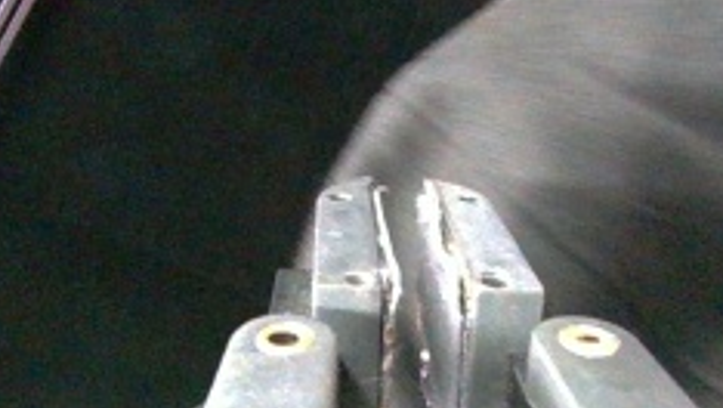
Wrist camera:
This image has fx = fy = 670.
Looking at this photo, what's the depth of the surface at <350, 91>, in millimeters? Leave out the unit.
1347
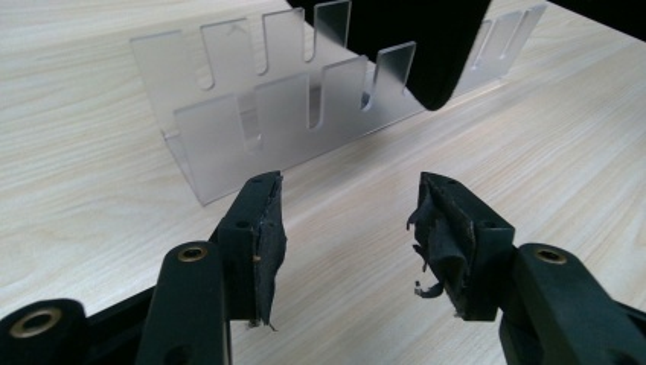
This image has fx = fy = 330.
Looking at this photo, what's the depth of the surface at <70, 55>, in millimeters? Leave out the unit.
272
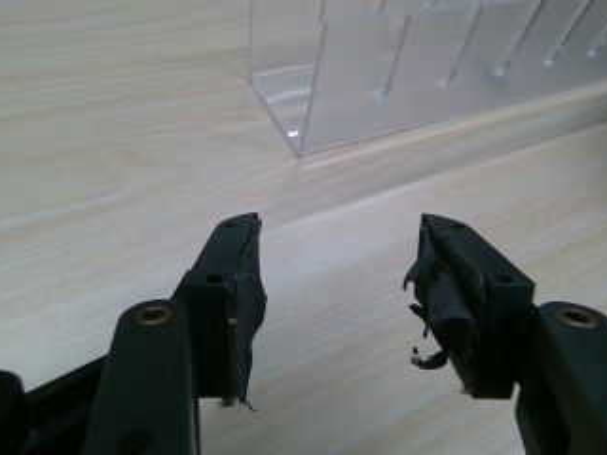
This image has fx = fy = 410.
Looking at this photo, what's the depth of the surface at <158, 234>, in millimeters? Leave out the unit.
165
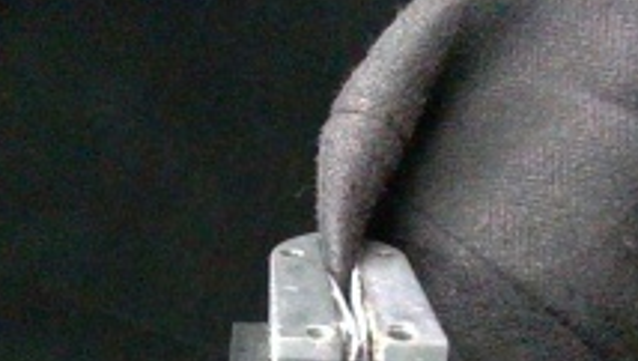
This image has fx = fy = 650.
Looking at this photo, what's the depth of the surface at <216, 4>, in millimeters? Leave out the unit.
1258
